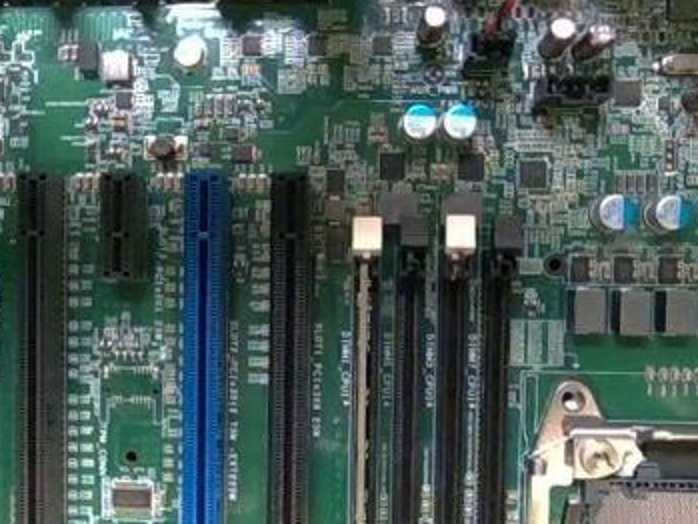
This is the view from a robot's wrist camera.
Depth of the spot at pixel (x=159, y=243) from the viewer?
[A] 55.3 cm
[B] 32.7 cm
[C] 19.3 cm
[C]
What distance is the spot at pixel (x=93, y=87) from the camera at?
[A] 19.3 cm
[B] 34.4 cm
[C] 10.8 cm
[D] 61.4 cm
[A]
Quick one: depth of the spot at pixel (x=421, y=299)?
[A] 10.8 cm
[B] 6.2 cm
[C] 18.7 cm
[D] 32.5 cm
[C]
What distance is the spot at pixel (x=573, y=309) from the camera at?
[A] 18.7 cm
[B] 8.5 cm
[A]
